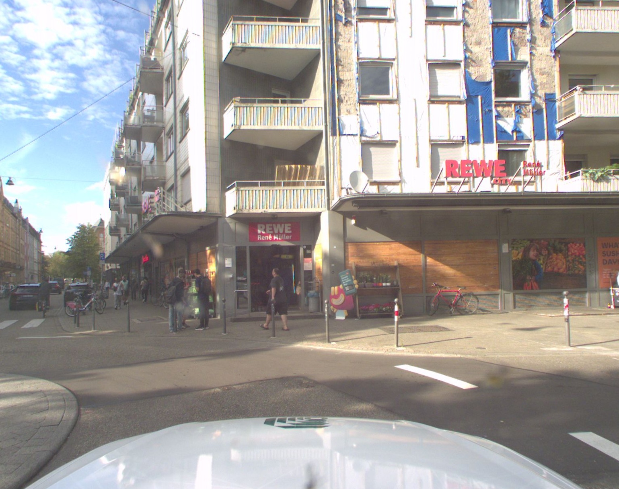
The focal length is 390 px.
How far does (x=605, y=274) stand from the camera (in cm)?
1401

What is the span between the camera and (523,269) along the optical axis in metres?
13.7

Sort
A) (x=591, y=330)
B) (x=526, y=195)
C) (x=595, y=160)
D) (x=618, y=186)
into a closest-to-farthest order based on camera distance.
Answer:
(x=591, y=330) → (x=526, y=195) → (x=618, y=186) → (x=595, y=160)

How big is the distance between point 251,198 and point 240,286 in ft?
9.93

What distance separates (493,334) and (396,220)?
208 inches

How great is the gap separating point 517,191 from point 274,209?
7264mm

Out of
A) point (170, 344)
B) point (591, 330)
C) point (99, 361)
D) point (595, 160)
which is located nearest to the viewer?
point (99, 361)

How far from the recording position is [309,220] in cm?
1395

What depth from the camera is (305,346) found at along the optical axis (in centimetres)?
824

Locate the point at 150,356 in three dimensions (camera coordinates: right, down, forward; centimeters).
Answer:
(-316, 219, 745)

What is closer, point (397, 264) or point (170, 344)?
point (170, 344)

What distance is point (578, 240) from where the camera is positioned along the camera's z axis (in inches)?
550

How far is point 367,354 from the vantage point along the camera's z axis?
7.27 metres

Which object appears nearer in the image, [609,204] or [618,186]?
[609,204]

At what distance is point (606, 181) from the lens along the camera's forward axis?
523 inches

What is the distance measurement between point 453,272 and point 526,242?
2.77m

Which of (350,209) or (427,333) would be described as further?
(350,209)

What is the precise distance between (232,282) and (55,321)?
27.4ft

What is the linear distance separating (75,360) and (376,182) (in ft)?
33.1

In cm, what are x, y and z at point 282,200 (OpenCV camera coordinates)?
(-94, -141, 1309)

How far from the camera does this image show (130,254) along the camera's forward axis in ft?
98.2

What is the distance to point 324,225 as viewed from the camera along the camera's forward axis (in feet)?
42.8

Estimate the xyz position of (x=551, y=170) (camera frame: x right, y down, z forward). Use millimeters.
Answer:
(8355, -2496, 14179)
